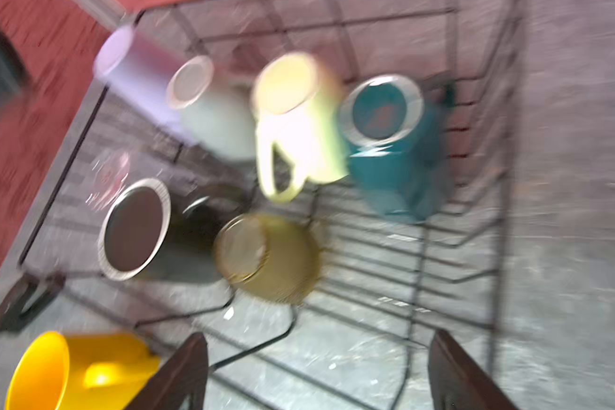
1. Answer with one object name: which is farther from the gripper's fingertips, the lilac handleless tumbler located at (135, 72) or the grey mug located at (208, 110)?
The lilac handleless tumbler.
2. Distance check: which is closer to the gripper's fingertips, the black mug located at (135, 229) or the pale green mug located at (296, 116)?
The pale green mug.
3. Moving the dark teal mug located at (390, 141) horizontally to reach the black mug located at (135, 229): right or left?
Left.
